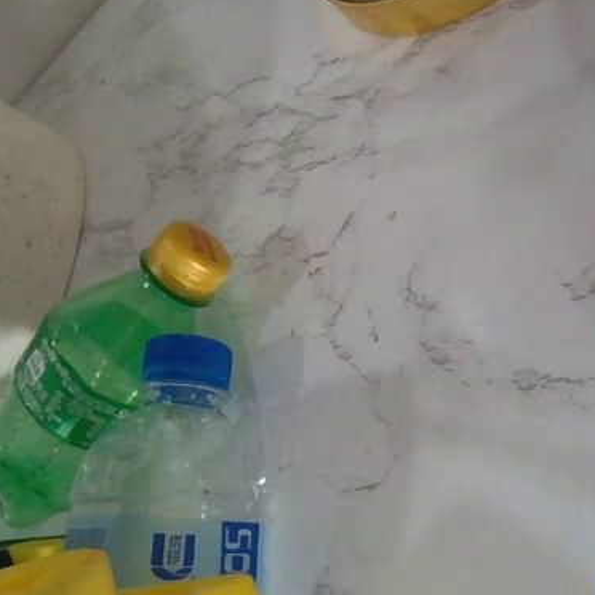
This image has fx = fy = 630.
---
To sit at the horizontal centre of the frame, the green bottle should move right.
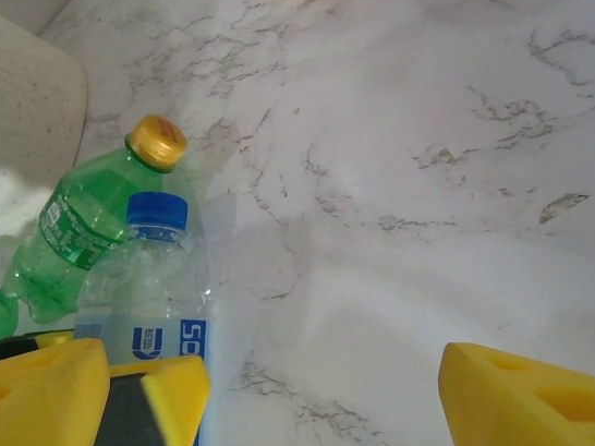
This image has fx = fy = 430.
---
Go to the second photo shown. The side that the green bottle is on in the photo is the left.
